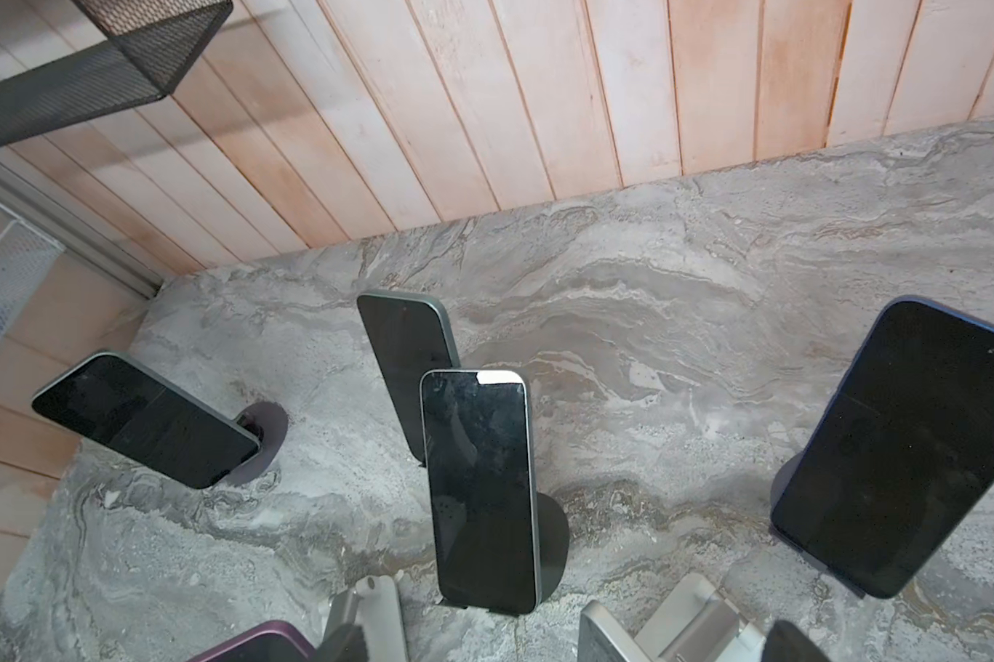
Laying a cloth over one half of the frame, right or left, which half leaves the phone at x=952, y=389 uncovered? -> Left.
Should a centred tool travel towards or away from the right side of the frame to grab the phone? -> Towards.
